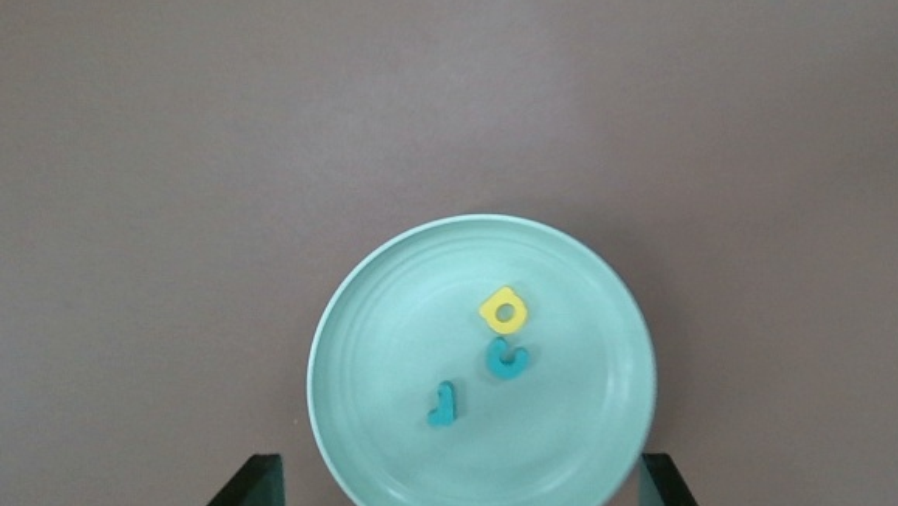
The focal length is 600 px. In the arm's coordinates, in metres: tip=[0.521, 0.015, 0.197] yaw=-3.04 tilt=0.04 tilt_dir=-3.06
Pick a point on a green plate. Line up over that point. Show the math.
Green plate: at (538, 446)
Going straight down, the gripper lands at: (472, 314)
Error right in the image: about 0.038 m
Error up in the image: about -0.081 m
Image right, in the arm's axes = (cos(yaw), sin(yaw)) = (cos(-3.04), sin(-3.04)) = (-0.995, -0.101)
Image up, in the arm's axes = (-sin(yaw), cos(yaw)) = (0.101, -0.995)
Move = error right * image right + error up * image up = 0.038 * (-0.995, -0.101) + (-0.081) * (0.101, -0.995) = (-0.046, 0.077) m
Target = tip + move = (0.521, 0.015) + (-0.046, 0.077) = (0.475, 0.092) m
Length of the move = sqrt((-0.046)^2 + 0.077^2) = 0.090 m
Lined up already (within 0.02 m)? 0.090 >= 0.02, so no
